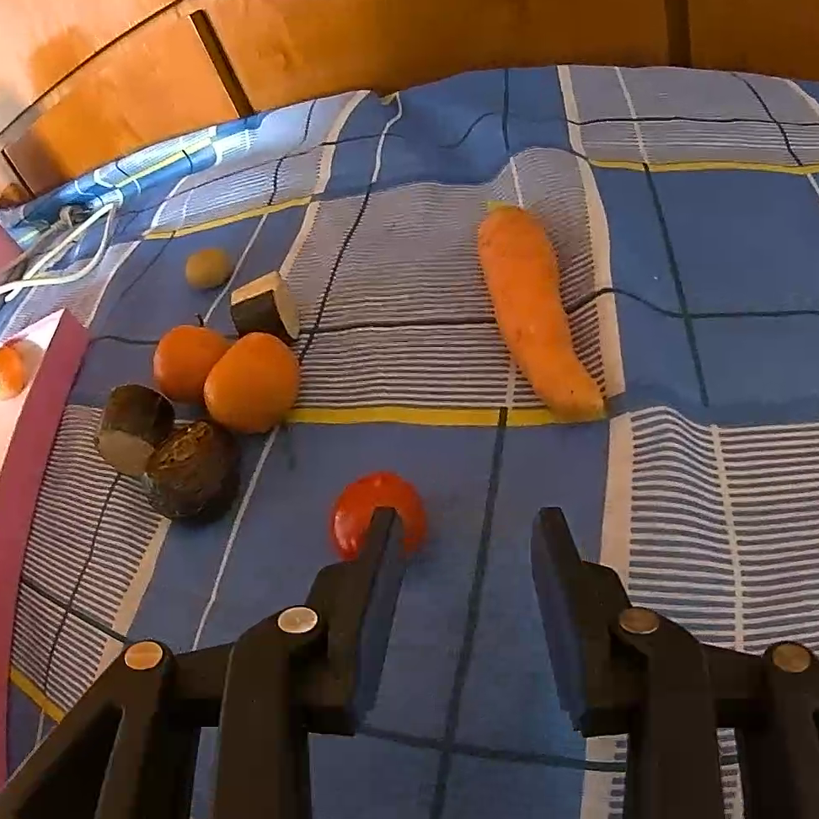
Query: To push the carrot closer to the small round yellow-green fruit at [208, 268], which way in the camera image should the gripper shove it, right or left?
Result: left
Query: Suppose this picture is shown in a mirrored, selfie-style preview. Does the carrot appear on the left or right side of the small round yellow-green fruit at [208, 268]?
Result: left
